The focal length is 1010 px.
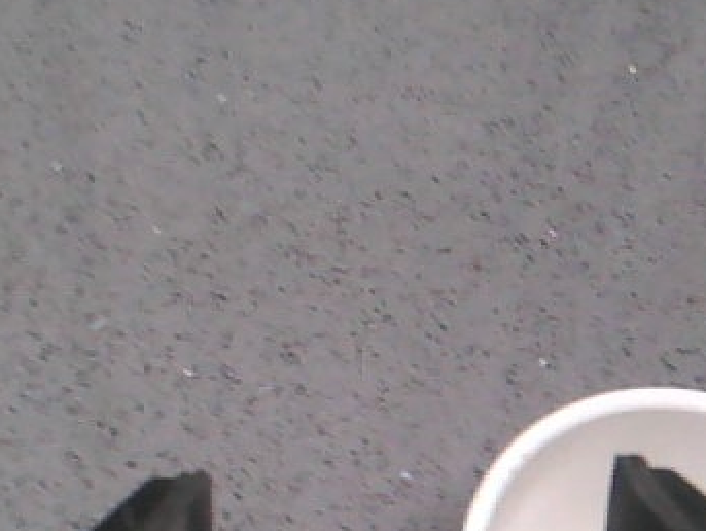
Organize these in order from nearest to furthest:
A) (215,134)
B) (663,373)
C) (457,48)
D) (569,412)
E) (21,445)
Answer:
(569,412) < (21,445) < (663,373) < (215,134) < (457,48)

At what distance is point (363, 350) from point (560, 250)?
0.273 ft

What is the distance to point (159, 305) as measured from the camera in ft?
1.052

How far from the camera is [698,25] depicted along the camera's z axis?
1.450ft

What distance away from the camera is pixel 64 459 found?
0.283 m

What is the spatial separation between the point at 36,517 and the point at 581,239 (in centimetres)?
19.7

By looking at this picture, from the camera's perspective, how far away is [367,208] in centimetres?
35.4

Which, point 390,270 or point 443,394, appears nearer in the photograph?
point 443,394

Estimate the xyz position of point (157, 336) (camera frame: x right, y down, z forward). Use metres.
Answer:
(-0.060, 0.022, 0.313)

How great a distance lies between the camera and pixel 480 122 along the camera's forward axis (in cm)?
38.9

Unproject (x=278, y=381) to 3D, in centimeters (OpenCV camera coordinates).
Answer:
(-2.2, 3.5, 30.4)

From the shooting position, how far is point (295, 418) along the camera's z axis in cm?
29.5

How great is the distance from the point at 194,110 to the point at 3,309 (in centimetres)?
10.9

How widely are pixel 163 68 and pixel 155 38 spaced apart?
2.0cm

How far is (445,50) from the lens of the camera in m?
0.418

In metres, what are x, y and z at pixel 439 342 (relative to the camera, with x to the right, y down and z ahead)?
(0.027, 0.024, 0.317)

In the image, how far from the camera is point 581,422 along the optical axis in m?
0.203

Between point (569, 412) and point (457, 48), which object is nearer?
point (569, 412)

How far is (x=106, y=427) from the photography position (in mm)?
290

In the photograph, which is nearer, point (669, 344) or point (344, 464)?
point (344, 464)

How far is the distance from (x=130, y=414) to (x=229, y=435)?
29 mm

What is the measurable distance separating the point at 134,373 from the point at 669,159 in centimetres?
21.4

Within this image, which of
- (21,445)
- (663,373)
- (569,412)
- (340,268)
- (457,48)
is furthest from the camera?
(457,48)
